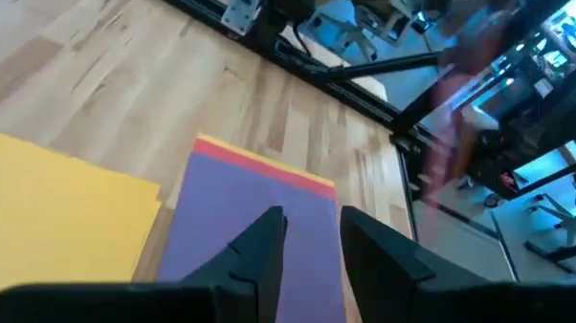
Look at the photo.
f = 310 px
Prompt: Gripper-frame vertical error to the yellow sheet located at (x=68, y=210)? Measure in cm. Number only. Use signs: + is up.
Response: -7.9

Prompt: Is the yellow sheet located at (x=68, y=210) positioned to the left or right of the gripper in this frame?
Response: left

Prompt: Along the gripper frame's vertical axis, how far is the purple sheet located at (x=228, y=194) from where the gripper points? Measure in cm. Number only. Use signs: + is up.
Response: -11.0

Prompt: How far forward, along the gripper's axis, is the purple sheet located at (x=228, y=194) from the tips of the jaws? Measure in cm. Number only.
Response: 26.5

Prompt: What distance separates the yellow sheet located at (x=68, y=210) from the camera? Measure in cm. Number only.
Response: 28.8

